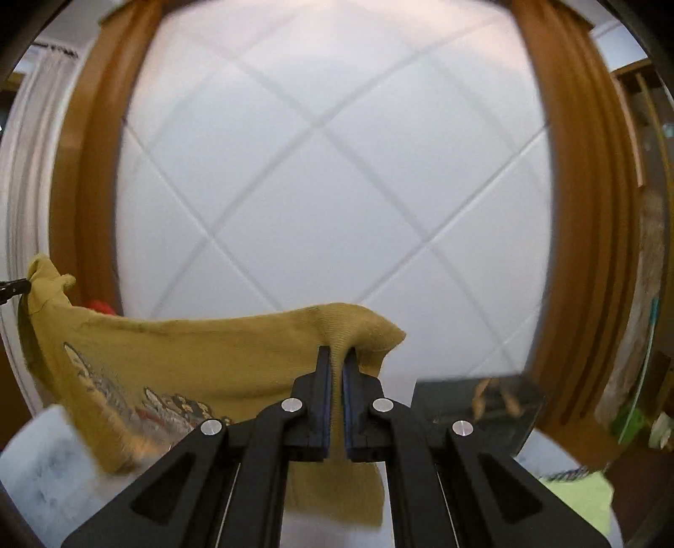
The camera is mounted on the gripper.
For this image, is the white quilted panel at pixel [337, 190] less than 0.33 meters away from the camera? Return a boolean.
False

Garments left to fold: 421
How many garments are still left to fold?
421 garments

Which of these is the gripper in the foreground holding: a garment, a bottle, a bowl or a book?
Garment

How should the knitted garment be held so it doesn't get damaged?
Gently, without stretching it

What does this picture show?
A black gripper holds up a mustard-yellow knitted garment over a white table, in front of a white wall with a diamond pattern and brown wooden trim.

